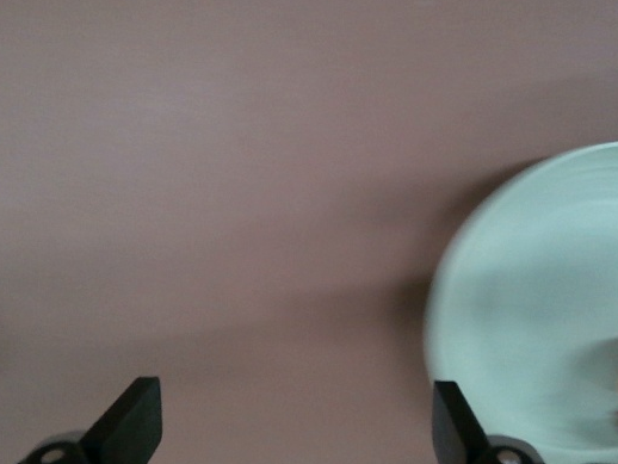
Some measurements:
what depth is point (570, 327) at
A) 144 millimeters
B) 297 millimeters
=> B
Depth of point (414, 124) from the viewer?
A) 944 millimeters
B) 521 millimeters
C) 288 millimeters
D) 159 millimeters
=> C
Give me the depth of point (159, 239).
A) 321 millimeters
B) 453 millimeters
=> A
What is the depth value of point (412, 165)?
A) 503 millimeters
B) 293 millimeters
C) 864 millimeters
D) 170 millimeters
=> B
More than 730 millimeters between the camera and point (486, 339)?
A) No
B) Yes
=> A
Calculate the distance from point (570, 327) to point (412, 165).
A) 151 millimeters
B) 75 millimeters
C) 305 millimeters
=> A
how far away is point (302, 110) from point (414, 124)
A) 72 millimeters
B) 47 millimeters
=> A
